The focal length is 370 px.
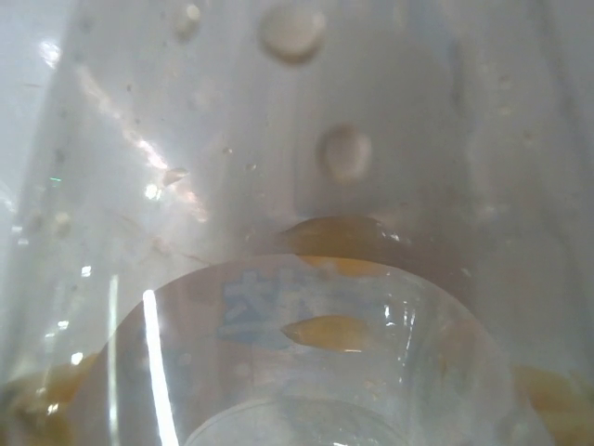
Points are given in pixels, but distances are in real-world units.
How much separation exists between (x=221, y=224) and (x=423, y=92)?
6.1 centimetres

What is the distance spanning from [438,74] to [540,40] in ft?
0.068

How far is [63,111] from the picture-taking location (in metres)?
0.096

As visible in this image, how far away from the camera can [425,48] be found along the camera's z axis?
79 mm

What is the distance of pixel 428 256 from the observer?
0.097 m

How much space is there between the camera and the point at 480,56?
78 mm

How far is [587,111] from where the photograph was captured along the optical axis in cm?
7.9

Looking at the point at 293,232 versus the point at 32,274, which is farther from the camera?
the point at 32,274

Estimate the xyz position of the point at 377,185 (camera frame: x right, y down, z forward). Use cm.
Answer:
(2.1, -1.0, 9.2)

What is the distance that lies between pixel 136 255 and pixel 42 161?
37 mm

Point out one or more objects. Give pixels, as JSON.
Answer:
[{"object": "clear bottle", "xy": [306, 279]}]

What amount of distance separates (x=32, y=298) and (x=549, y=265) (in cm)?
16.0

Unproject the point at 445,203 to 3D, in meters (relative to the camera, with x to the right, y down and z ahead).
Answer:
(0.038, -0.005, 0.091)

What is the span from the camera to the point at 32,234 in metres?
0.113

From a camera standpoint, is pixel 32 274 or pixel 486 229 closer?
pixel 486 229

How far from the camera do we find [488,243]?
94 mm

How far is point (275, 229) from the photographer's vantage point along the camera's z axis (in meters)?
0.099
